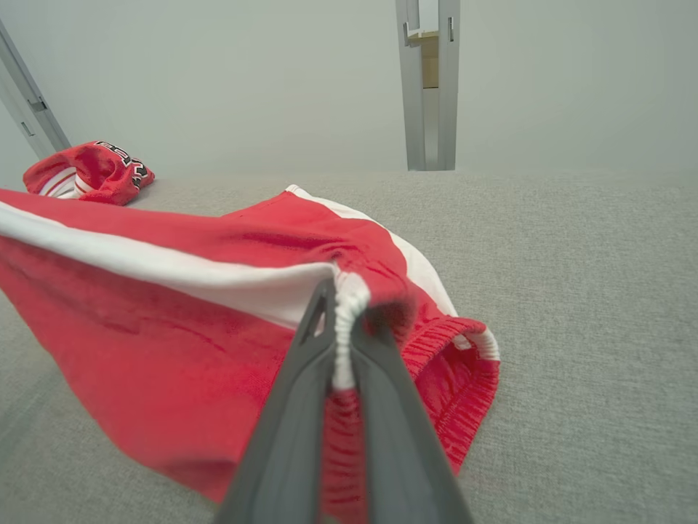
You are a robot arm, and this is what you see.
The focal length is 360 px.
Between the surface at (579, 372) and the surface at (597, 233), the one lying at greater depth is the surface at (597, 233).
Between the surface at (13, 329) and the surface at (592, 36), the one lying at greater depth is the surface at (592, 36).
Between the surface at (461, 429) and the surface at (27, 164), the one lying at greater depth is the surface at (27, 164).
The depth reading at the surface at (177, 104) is 804 millimetres.
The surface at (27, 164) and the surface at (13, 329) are 805 millimetres apart.
